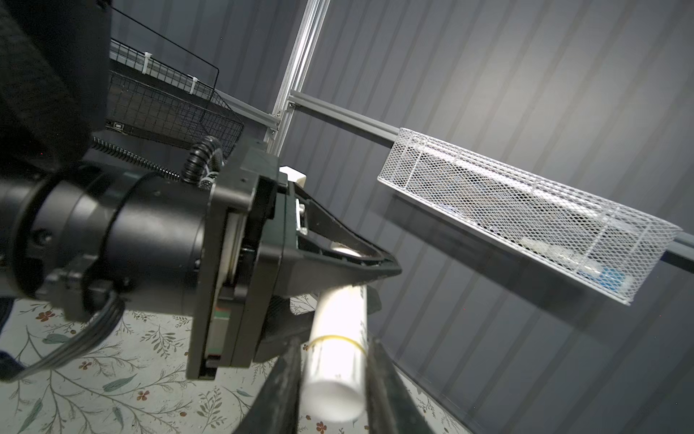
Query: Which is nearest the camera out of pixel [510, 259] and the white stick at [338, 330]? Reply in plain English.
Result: In the depth comparison of pixel [510, 259] and the white stick at [338, 330], the closer one is the white stick at [338, 330].
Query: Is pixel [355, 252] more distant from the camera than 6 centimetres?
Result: Yes.
